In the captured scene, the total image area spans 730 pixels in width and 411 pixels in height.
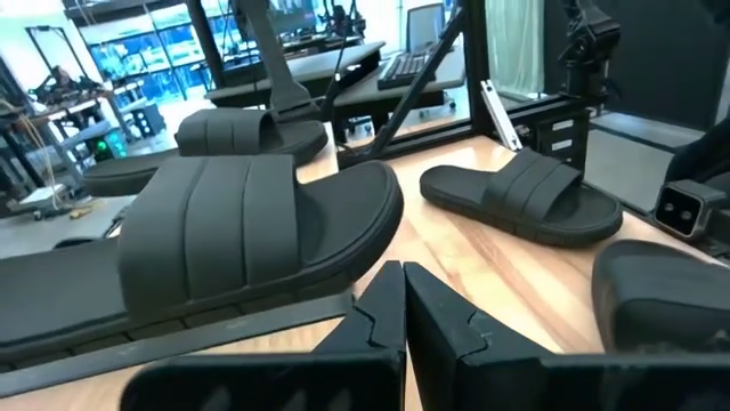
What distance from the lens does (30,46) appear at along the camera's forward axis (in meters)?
3.757

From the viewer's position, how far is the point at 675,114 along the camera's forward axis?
2638mm

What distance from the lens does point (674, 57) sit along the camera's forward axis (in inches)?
99.21

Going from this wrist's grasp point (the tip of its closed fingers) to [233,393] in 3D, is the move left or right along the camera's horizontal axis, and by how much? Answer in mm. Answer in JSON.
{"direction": "left", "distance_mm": 23}

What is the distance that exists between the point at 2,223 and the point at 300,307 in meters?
4.681

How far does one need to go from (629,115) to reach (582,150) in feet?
9.275

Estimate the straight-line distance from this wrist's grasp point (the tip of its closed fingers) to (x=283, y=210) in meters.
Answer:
0.083

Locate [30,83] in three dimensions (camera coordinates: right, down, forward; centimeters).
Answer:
(-344.2, -128.2, 372.7)

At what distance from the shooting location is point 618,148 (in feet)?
8.662

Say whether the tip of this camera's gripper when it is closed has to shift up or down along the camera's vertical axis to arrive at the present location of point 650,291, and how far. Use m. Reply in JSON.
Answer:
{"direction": "down", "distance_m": 0.036}

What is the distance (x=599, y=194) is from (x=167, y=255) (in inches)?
17.73

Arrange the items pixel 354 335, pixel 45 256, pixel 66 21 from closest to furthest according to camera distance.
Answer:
1. pixel 354 335
2. pixel 45 256
3. pixel 66 21

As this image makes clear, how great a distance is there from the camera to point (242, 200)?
0.177 m

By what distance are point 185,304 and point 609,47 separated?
870 millimetres

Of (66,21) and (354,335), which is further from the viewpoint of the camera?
(66,21)

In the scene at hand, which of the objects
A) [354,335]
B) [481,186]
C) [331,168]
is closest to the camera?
[354,335]

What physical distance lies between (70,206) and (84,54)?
187.7 centimetres

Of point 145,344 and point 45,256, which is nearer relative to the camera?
point 145,344

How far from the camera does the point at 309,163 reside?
0.364 m

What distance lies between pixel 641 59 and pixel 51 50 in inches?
218.94

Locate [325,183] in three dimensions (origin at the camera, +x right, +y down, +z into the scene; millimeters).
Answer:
(-27, -17, 235)

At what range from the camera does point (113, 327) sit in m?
0.162

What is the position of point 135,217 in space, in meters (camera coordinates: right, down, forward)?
(-0.105, 0.003, 0.166)

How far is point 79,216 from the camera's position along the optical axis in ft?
10.594

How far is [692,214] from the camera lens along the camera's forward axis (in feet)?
1.161

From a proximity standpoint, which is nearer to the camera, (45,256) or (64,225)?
(45,256)

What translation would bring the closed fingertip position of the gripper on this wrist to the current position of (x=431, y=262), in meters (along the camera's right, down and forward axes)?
(0.064, 0.042, 0.323)
